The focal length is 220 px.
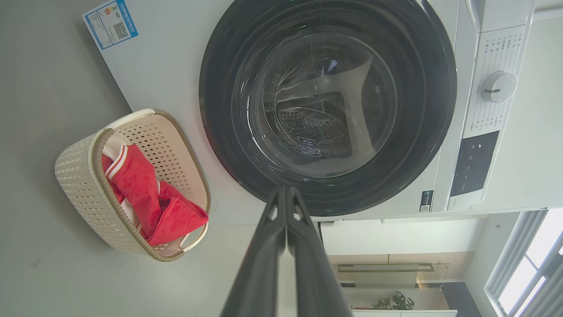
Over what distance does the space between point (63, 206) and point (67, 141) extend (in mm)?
109

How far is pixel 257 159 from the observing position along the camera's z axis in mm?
447

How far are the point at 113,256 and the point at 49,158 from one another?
0.211 m

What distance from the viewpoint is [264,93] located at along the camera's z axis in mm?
435

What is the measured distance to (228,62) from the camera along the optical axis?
36.2 centimetres

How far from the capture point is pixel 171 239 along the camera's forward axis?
40.7cm

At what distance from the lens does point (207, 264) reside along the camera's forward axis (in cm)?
71.1

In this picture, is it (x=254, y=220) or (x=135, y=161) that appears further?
(x=254, y=220)

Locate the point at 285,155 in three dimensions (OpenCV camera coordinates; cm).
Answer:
(0.8, 0.3, 48.2)

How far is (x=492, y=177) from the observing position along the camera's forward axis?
16.53 inches

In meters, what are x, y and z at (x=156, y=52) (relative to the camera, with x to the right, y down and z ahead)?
(-0.232, -0.189, 0.395)

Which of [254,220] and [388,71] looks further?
[254,220]

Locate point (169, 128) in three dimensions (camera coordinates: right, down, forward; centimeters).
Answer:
(-23.2, -5.4, 44.8)

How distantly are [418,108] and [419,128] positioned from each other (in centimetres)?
3.6

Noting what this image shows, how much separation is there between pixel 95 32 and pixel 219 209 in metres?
0.462

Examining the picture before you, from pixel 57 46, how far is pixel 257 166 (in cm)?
41.7

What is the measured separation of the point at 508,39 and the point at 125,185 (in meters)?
0.648

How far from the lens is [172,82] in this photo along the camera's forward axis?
16.47 inches

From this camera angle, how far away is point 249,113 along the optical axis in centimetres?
43.4

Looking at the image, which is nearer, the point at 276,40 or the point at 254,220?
the point at 276,40

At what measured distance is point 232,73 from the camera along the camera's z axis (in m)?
0.373
